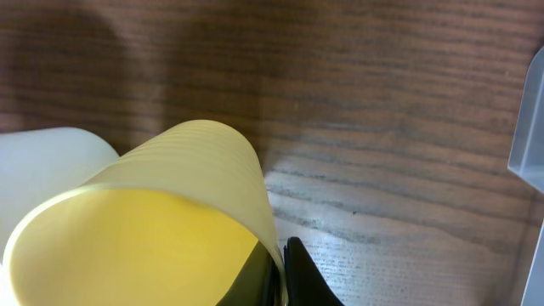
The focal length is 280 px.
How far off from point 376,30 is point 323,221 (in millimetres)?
107

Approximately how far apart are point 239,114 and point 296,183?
0.05 metres

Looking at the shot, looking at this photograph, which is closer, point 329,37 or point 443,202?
point 329,37

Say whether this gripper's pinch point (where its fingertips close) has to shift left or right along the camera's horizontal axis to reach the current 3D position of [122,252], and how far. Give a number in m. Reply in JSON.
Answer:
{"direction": "left", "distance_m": 0.056}

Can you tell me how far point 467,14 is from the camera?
12.7cm

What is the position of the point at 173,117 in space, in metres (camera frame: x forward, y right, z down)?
(0.150, -0.055, -0.020)

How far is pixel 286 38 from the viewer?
0.14 m

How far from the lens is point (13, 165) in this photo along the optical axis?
10.1 centimetres

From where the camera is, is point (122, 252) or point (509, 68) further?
point (509, 68)

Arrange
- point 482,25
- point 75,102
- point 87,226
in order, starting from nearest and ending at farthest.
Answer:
point 87,226 → point 482,25 → point 75,102

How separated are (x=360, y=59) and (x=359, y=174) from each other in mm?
61

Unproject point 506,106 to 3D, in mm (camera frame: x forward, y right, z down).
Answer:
(139, 118, -24)

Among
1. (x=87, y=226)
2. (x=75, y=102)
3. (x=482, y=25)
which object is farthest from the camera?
(x=75, y=102)

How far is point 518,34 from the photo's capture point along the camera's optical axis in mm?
128

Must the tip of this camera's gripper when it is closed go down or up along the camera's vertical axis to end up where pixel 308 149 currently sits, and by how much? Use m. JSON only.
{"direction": "up", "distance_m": 0.036}

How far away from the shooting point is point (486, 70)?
0.13m

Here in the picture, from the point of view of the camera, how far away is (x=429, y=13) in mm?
128

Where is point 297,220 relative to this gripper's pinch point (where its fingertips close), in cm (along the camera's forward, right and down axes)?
(7.1, 1.5, 0.7)

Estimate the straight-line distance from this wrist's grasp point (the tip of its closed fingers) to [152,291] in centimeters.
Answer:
4.7

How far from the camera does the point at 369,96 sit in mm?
141

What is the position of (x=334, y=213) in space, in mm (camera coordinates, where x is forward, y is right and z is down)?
(163, 36, 36)

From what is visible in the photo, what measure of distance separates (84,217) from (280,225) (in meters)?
0.10

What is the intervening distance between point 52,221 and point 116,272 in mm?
29

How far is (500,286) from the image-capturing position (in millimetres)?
172

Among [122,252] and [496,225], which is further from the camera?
[496,225]

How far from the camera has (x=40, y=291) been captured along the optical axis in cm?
8.2

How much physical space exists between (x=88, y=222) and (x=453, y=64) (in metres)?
0.17
